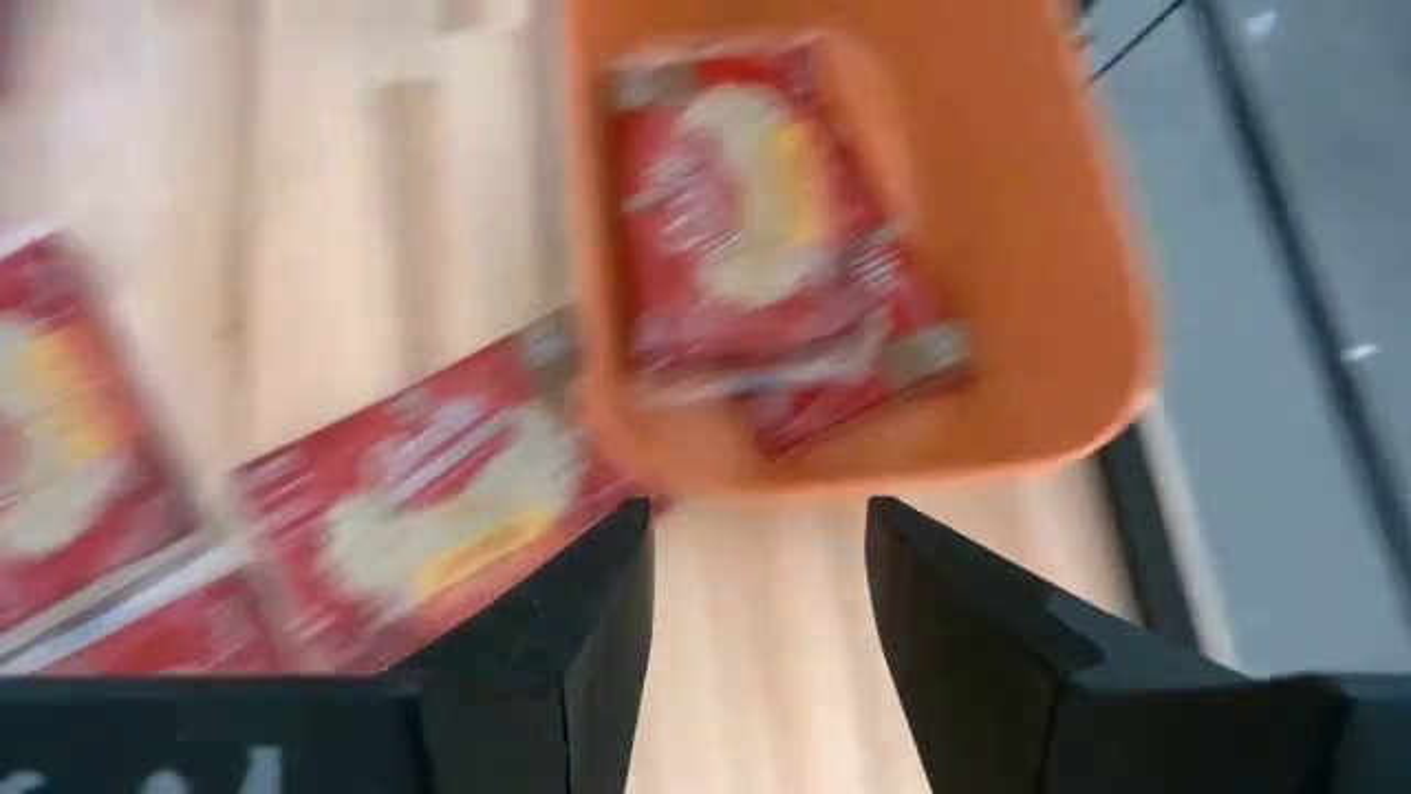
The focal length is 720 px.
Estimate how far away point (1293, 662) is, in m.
1.175
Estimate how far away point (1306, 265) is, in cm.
137.0
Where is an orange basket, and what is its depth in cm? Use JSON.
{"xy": [953, 76], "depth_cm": 32.0}
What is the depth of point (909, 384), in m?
0.319
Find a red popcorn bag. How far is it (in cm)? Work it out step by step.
Position in the image: (413, 506)
Edge pixels: (280, 583), (581, 435)
Apparent size = sqrt((581 - 280)^2 + (583 - 435)^2) = 335 px
Physical size ≈ 14.1 cm
Depth = focal length * physical size / apparent size = 720 * 14.1 / 335 = 30.3 cm
